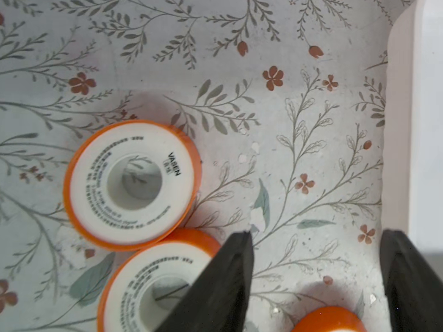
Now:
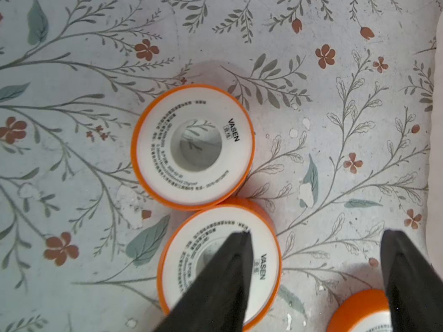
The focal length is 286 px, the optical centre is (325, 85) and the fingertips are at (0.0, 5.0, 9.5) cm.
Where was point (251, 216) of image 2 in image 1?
[196, 250]
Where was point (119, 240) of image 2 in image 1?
[61, 282]
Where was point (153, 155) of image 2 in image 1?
[88, 197]
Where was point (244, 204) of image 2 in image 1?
[190, 237]
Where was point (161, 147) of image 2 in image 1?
[97, 188]
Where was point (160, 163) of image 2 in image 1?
[96, 204]
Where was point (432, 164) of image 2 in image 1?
[385, 179]
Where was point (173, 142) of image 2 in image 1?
[111, 180]
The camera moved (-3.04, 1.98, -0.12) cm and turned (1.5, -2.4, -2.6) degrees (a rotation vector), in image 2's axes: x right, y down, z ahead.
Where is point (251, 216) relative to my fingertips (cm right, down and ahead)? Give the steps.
In image 1: (196, 250)
Lens distortion: small
Corrected for the turn = (196, 250) rotated by (-1.5, 2.4, 2.6) degrees = (201, 251)
Disparity in x = 201 − 251 = -50 px
Pixels from centre = 201 − 325 = -124 px
Depth = (focal length × move right − pixels from centre × move ahead) / disparity = (286 × (-3.04) − (-124) × (-0.12)) / (-50) = (-869.44 − 14.88) / (-50) = -884.32 / (-50) = 17.7 cm
Right of the camera ≈ -4.6 cm
Down from the camera ≈ 7.6 cm
From the fingertips = (right, down, depth) − fingertips = (-4.6, 7.6, 17.7) − (0.0, 5.0, 9.5) = (-4.6, 2.6, 8.2) cm
Between the fingers? no
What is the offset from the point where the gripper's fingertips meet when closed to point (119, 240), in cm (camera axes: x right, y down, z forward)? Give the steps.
In image 1: (61, 282)
Lens distortion: small
Corrected for the turn = (61, 282) rotated by (-1.5, 2.4, 2.6) degrees = (70, 274)
Disparity in x = 70 − 119 = -49 px
Pixels from centre = 70 − 325 = -255 px
Depth = (focal length × move right − pixels from centre × move ahead) / disparity = (286 × (-3.04) − (-255) × (-0.12)) / (-49) = (-869.44 − 30.6) / (-49) = -900.04 / (-49) = 18.4 cm
Right of the camera ≈ -13.3 cm
Down from the camera ≈ 9.4 cm
From the fingertips = (right, down, depth) − fingertips = (-13.3, 9.4, 18.4) − (0.0, 5.0, 9.5) = (-13.3, 4.4, 8.9) cm
Between the fingers? no
